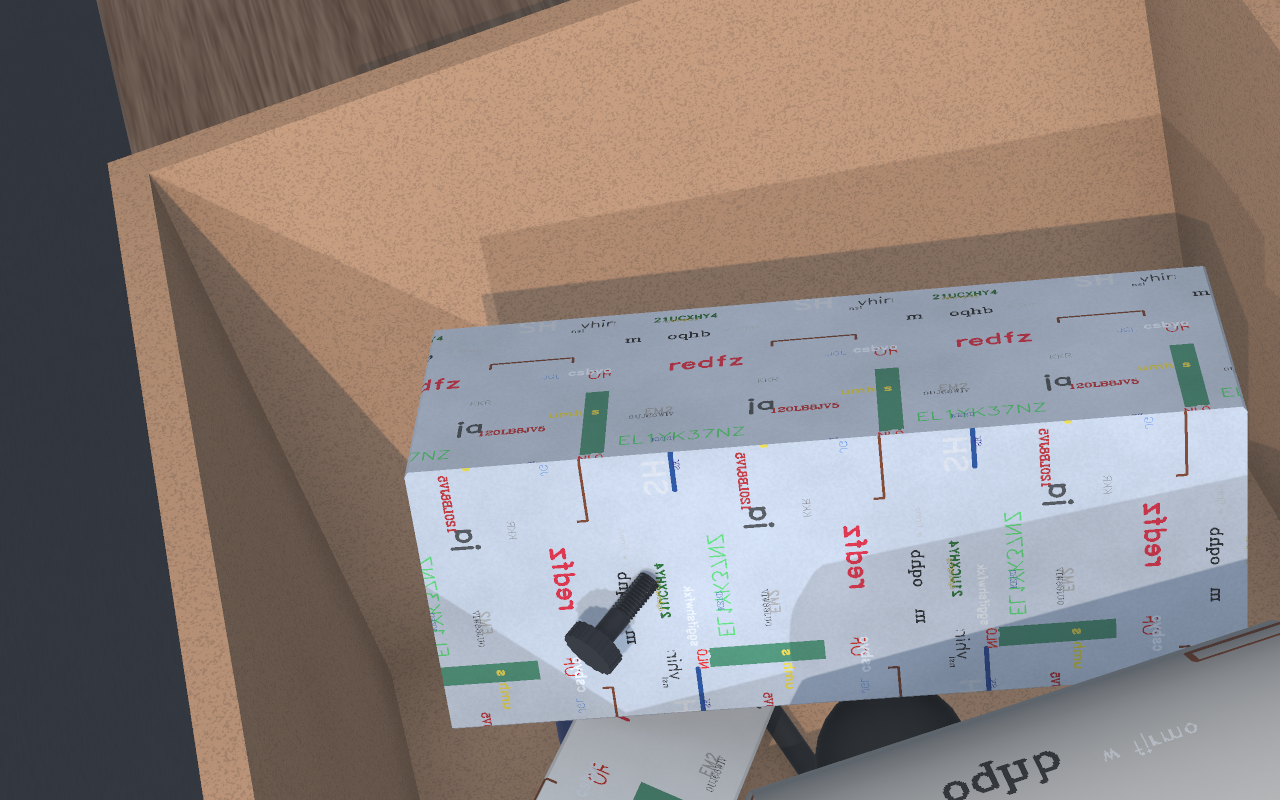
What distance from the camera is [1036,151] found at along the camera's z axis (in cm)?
81.0

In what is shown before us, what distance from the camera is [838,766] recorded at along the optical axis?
0.585m

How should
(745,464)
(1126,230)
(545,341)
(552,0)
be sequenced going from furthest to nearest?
(552,0) → (1126,230) → (545,341) → (745,464)

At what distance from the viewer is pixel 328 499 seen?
0.835m

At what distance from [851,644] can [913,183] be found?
176mm

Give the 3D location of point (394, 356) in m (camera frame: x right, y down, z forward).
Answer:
(-0.072, -0.013, 0.804)

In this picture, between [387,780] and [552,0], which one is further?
[552,0]

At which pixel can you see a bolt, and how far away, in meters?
[609,627], 0.667 meters

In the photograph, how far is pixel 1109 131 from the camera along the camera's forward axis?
81.2cm

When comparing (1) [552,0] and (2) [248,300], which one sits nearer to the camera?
(2) [248,300]

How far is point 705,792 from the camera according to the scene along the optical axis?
69.3cm

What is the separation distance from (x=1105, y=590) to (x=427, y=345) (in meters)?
0.228

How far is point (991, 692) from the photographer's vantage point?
0.825 meters

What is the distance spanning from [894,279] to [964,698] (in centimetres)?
12.8

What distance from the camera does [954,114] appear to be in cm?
79.4

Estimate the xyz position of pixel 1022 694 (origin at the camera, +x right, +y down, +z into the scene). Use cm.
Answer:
(11.4, 8.8, 82.2)

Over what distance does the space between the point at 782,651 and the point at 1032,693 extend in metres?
0.158

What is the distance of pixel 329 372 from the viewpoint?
0.802 metres
